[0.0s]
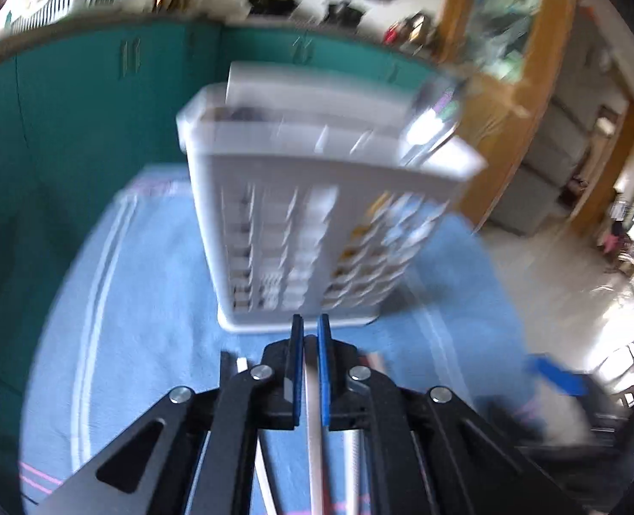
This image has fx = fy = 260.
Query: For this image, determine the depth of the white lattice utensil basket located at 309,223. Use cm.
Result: About 11.4 centimetres.
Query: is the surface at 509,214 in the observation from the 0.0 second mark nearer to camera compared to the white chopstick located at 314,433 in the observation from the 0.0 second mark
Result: No.
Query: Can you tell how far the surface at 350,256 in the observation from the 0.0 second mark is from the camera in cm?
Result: About 14.0 centimetres.
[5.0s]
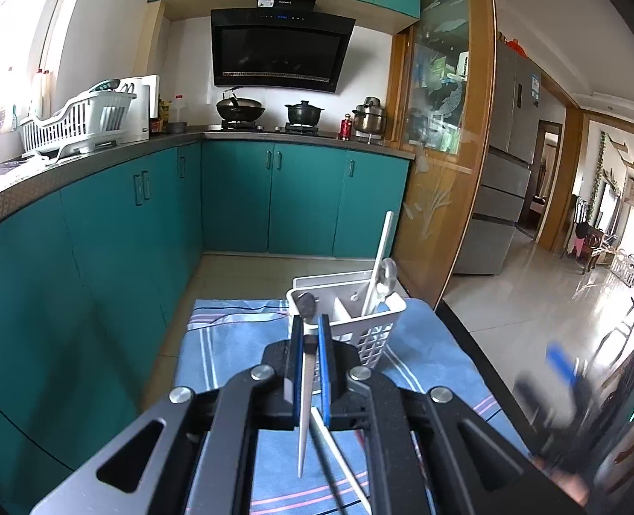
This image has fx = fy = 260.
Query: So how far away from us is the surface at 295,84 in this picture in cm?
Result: About 157.5 centimetres.
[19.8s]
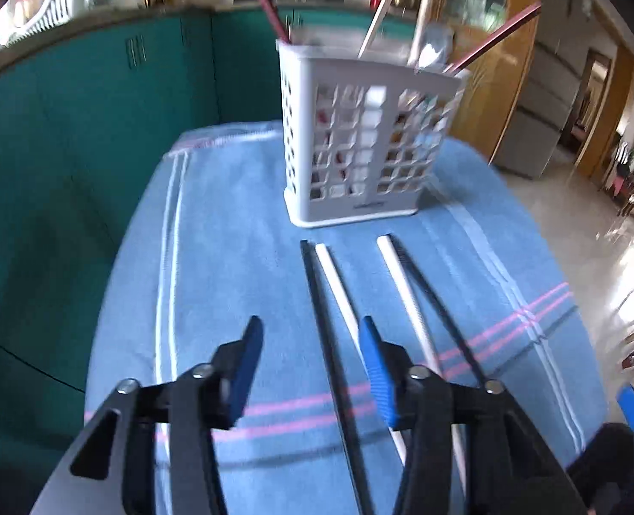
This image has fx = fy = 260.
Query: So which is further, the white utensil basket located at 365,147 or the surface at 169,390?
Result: The white utensil basket located at 365,147.
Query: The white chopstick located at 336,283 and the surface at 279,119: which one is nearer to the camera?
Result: The white chopstick located at 336,283.
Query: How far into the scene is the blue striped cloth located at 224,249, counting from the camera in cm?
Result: About 22.2 centimetres.
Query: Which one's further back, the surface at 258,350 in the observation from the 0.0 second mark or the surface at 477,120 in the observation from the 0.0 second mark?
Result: The surface at 477,120 in the observation from the 0.0 second mark.
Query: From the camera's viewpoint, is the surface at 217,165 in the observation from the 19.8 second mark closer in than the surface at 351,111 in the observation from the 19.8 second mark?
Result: No.
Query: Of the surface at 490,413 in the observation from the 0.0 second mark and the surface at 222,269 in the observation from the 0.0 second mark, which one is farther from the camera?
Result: The surface at 490,413 in the observation from the 0.0 second mark.
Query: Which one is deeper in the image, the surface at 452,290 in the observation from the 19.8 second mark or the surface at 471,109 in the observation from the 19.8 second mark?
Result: The surface at 471,109 in the observation from the 19.8 second mark.
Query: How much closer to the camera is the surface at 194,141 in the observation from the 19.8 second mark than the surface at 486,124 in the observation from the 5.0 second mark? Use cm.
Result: 51.4 centimetres.
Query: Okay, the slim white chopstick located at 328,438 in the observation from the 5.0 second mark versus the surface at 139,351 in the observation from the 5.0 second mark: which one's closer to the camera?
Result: The slim white chopstick located at 328,438 in the observation from the 5.0 second mark.
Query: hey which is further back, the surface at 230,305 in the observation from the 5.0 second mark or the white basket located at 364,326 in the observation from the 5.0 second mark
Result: The surface at 230,305 in the observation from the 5.0 second mark.
